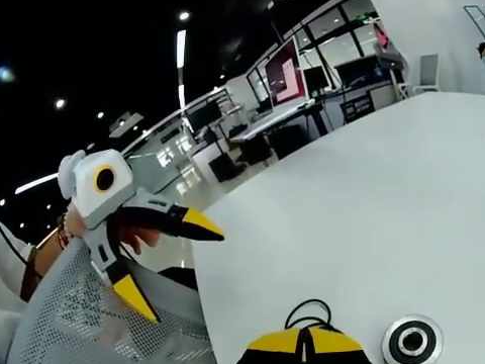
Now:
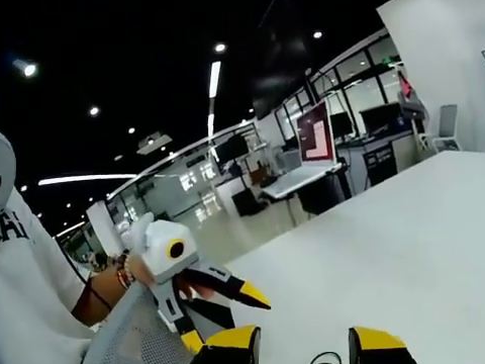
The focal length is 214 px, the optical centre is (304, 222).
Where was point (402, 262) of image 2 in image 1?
[398, 181]
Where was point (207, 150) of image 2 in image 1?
[181, 122]
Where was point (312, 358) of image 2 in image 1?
[292, 311]
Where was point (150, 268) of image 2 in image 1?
[79, 212]
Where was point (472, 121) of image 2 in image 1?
[455, 72]
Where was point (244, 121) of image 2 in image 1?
[215, 89]
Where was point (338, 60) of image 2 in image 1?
[311, 17]
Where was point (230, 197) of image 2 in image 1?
[207, 164]
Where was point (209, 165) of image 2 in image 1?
[185, 138]
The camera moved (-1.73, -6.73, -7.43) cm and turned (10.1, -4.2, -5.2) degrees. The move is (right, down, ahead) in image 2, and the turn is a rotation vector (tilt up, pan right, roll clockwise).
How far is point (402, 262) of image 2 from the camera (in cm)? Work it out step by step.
In image 1: (398, 181)
Lens distortion: too large to triangulate
Depth ≈ 35.5 cm
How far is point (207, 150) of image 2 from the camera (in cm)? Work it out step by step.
In image 1: (181, 122)
Lens distortion: too large to triangulate
Depth ≈ 440.7 cm
